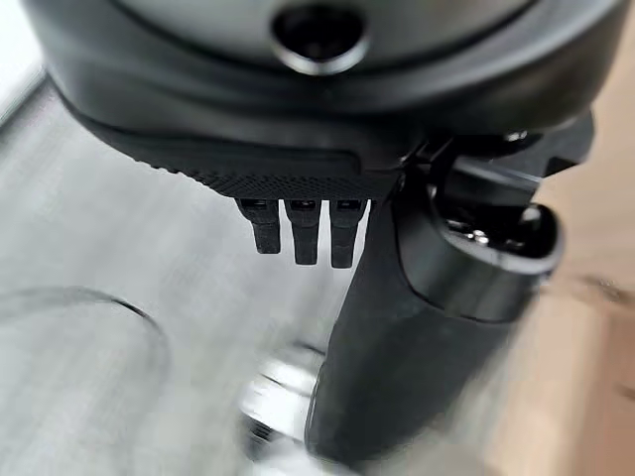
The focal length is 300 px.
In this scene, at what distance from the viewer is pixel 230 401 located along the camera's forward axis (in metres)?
0.57

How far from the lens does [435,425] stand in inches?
3.59

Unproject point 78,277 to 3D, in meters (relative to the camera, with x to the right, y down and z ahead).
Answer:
(-0.468, 0.052, 0.556)

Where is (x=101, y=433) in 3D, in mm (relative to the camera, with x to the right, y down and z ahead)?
(-401, 322, 520)

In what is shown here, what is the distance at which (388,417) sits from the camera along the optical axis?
0.303 feet

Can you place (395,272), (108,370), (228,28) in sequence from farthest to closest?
(108,370) > (395,272) > (228,28)

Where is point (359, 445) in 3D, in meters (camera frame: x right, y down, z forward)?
(0.010, 0.070, 0.107)

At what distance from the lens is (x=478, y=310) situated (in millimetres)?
62

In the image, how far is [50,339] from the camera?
0.53m

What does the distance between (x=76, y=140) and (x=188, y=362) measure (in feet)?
1.62

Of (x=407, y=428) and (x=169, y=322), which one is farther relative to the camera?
(x=169, y=322)

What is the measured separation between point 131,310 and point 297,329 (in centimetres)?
31.0

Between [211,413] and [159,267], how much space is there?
0.29 meters

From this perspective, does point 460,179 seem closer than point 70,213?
Yes

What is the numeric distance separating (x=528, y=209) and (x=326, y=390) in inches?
3.36

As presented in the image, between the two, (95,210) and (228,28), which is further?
(95,210)

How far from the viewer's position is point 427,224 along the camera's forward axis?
61 mm

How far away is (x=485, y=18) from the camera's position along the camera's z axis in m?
0.04

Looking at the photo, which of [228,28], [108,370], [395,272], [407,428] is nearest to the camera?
[228,28]

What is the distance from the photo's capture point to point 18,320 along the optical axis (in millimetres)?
525

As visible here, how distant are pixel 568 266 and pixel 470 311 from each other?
714mm

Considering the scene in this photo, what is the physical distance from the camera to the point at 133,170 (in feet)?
2.00

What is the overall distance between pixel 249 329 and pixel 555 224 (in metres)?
0.59
